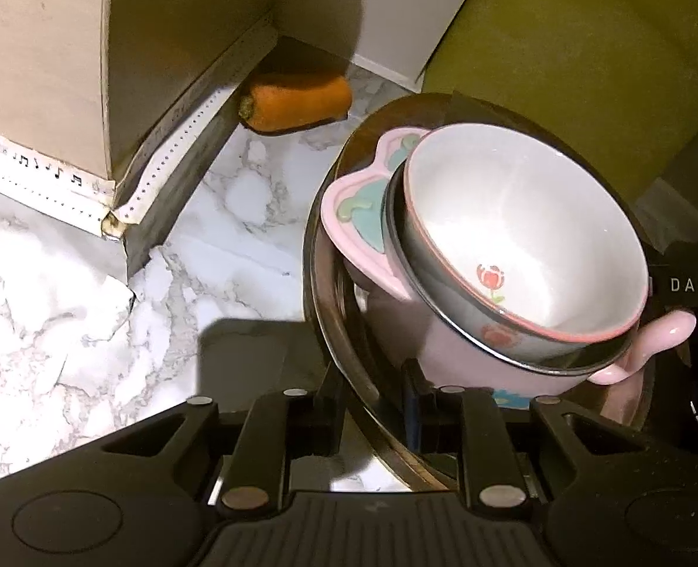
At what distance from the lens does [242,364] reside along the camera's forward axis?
0.875ft

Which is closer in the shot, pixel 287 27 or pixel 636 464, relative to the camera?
pixel 636 464

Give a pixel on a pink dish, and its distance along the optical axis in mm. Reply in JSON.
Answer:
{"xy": [355, 201], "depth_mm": 167}

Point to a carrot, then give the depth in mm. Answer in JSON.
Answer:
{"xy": [297, 105], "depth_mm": 336}

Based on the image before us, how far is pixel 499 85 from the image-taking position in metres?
0.417

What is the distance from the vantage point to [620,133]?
1.396ft

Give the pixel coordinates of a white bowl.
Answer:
(526, 224)

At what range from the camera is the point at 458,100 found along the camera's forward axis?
1.220ft

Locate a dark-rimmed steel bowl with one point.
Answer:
(438, 296)

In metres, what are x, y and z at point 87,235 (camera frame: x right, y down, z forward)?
(-0.147, -0.026, 0.216)

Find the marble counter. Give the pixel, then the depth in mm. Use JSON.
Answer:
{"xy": [57, 283], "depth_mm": 238}

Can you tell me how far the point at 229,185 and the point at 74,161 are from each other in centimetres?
13.8

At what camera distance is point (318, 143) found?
37.3 centimetres

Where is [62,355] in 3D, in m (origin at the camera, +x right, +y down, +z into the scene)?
(-0.172, 0.044, 0.223)

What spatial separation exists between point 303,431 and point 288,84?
303mm

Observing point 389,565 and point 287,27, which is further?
point 287,27

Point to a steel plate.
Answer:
(320, 296)

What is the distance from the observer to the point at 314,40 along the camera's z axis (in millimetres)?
352

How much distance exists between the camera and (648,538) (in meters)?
0.044

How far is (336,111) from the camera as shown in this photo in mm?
369

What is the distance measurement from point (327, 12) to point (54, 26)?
0.264m

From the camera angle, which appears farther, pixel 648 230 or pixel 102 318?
pixel 648 230

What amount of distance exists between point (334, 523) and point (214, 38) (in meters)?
0.281
